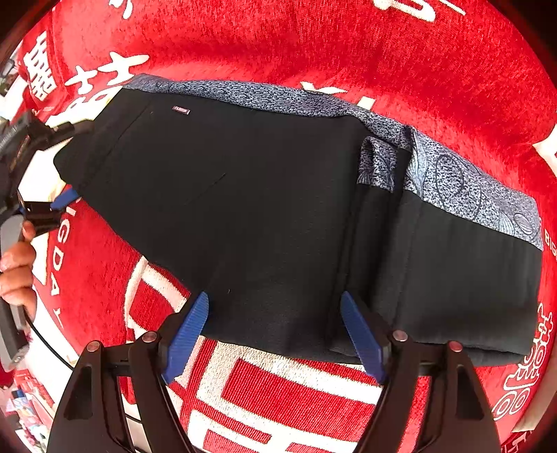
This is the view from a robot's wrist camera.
distance the point at x=348, y=362 and the point at x=298, y=67
1) 6.3 centimeters
2) 31.4 centimeters
3) 10.7 centimeters
4) 18.4 centimeters
Answer: 2)
distance the folded pants at x=265, y=209 and the point at x=233, y=263
1) 4.2 centimeters
2) 2.6 centimeters
3) 1.0 centimeters
4) 1.6 centimeters
Answer: 1)
distance the point at x=136, y=140 and the point at x=321, y=313
1) 50.4 centimeters
2) 23.3 centimeters
Answer: 2)
distance the point at x=345, y=246 and the point at x=257, y=273
1) 5.7 centimeters
2) 2.6 centimeters
3) 12.5 centimeters
Answer: 1)
Please report the distance between the lens and the folded pants at x=265, y=209.
1) 28.8 centimeters
2) 7.3 centimeters
3) 14.5 centimeters
Answer: 3)
Which is nearer to us in this shot, the point at x=348, y=362 or the point at x=233, y=263?
1) the point at x=348, y=362
2) the point at x=233, y=263
Answer: 1)
Could you estimate how far the point at x=136, y=140 is from the camera?
1) 9.1 centimeters
2) 4.7 centimeters
3) 2.5 centimeters
4) 17.5 centimeters
Answer: 4)
